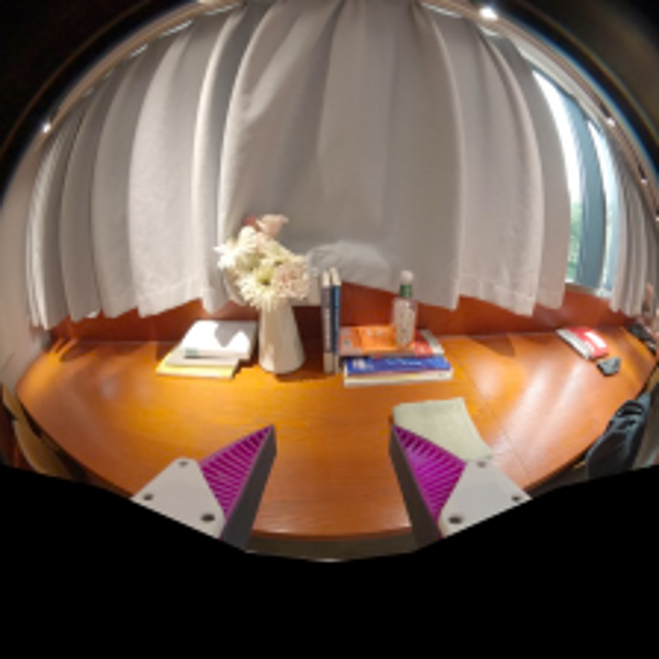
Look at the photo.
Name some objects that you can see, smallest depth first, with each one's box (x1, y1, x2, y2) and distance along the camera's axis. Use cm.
1. light green cloth: [394, 397, 491, 459], 48.2 cm
2. clear bottle: [391, 271, 418, 347], 63.2 cm
3. book: [156, 359, 238, 380], 65.6 cm
4. book: [344, 356, 450, 377], 65.7 cm
5. white vase: [259, 303, 306, 374], 65.9 cm
6. book: [179, 321, 259, 359], 71.3 cm
7. book: [338, 327, 444, 359], 73.9 cm

